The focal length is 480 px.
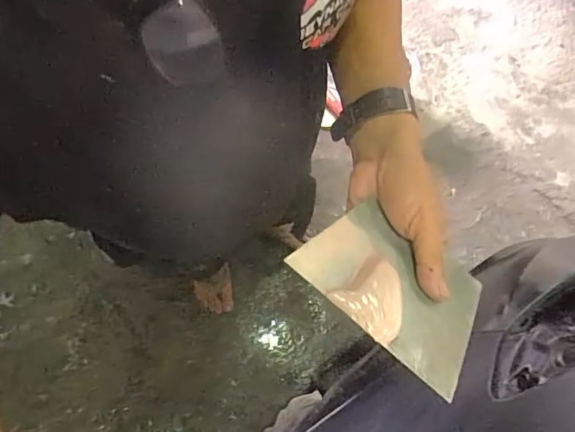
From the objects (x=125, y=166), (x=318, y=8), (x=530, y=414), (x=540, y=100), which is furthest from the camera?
(x=540, y=100)

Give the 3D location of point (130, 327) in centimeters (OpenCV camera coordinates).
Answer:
(-49.5, 35.2, 151.4)

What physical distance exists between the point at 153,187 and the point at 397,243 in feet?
3.966

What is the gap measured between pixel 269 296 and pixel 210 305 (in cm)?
18.1

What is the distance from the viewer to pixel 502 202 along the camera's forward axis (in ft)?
5.106

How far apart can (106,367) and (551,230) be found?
1.437 metres

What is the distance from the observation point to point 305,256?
1.135ft

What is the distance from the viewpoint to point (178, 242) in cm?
145.4

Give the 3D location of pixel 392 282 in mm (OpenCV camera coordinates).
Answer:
(76, 49, 349)

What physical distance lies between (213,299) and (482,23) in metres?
1.347

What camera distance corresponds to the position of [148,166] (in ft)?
4.713

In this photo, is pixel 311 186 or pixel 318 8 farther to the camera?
pixel 311 186

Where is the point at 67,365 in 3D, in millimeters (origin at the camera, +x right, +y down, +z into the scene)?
(-637, 434, 1392)

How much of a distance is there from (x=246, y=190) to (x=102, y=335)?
0.629m

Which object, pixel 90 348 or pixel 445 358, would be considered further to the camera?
pixel 90 348

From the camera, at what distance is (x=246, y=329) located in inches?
56.87

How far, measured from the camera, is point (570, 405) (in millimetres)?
467

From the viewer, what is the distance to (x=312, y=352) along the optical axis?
1.395m

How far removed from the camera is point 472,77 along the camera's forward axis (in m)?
1.642

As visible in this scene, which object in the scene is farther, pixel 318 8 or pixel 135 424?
pixel 135 424

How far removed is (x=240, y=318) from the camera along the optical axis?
1453 millimetres

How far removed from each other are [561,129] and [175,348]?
4.928 ft

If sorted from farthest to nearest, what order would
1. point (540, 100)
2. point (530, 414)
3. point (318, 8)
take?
point (540, 100), point (530, 414), point (318, 8)
